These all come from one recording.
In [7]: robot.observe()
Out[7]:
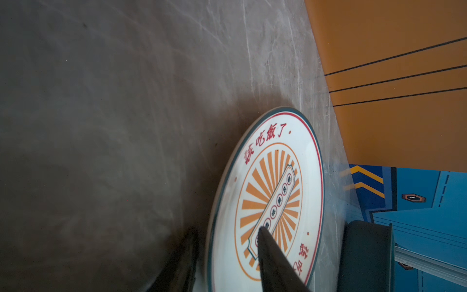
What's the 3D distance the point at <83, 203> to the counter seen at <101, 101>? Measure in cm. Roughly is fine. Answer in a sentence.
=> The distance from the point at <83, 203> to the counter seen at <101, 101> is 4 centimeters.
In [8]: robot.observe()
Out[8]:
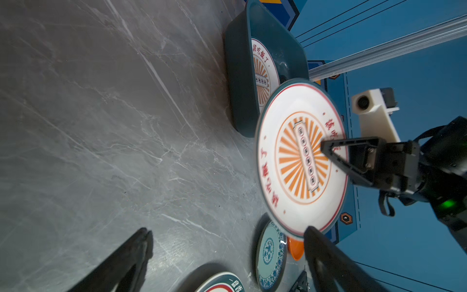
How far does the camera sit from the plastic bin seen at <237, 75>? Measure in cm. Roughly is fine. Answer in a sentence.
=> The distance between the lens and the plastic bin seen at <237, 75> is 30 centimeters.
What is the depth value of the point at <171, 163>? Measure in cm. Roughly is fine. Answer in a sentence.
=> Looking through the camera, the point at <171, 163> is about 23 centimeters away.
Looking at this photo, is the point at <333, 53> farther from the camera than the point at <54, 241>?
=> yes
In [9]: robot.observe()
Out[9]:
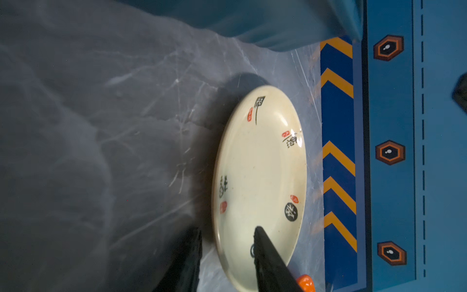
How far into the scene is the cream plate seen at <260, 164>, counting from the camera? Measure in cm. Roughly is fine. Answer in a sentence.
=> The camera sees the cream plate seen at <260, 164> at a depth of 15 centimeters.
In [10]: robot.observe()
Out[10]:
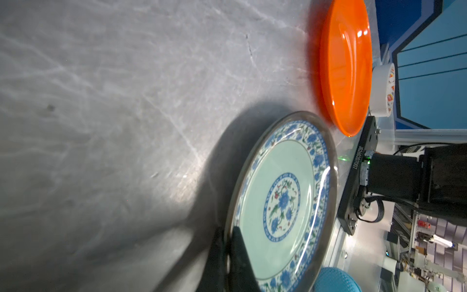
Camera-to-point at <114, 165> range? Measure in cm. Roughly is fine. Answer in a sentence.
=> The point at <114, 165> has a depth from the camera of 7 centimeters.
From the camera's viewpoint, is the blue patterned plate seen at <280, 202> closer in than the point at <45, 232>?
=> no
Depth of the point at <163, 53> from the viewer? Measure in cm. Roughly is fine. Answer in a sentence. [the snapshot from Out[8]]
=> From where the picture was taken, the point at <163, 53> is about 23 centimeters away.
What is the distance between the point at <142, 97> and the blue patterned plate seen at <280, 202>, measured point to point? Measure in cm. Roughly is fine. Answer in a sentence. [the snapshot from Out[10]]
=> The blue patterned plate seen at <280, 202> lies at a distance from the point at <142, 97> of about 12 centimeters.
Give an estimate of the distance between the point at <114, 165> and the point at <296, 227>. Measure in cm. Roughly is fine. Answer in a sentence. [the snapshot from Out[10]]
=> The distance from the point at <114, 165> to the point at <296, 227> is 15 centimeters.
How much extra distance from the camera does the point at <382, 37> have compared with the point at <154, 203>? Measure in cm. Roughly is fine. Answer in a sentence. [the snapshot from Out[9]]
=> Subtracting the depth of the point at <154, 203> from that of the point at <382, 37> gives 25 centimeters.
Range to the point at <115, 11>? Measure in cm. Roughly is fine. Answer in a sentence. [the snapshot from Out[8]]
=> Along the camera's viewing axis, the point at <115, 11> is 19 centimeters out.
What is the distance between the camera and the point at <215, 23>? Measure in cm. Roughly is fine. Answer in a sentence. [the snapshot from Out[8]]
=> The camera's distance to the point at <215, 23> comes out to 32 centimeters.
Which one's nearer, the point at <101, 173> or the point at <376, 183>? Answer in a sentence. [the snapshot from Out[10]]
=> Out of the point at <101, 173> and the point at <376, 183>, closest to the camera is the point at <101, 173>.
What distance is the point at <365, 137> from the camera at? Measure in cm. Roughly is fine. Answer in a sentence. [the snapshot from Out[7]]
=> In camera coordinates, the point at <365, 137> has a depth of 37 centimeters.
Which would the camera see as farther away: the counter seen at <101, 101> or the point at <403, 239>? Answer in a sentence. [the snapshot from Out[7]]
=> When the counter seen at <101, 101> and the point at <403, 239> are compared by camera distance, the farther is the point at <403, 239>.
